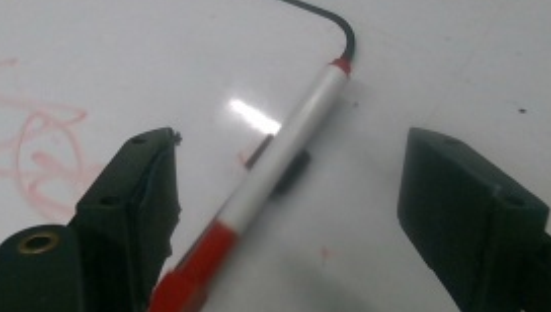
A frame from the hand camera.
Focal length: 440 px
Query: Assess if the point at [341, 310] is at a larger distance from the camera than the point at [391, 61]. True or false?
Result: False.
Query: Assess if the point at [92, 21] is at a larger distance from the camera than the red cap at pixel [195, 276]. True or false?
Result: True.
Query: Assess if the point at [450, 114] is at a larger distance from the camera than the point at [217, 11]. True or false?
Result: False.
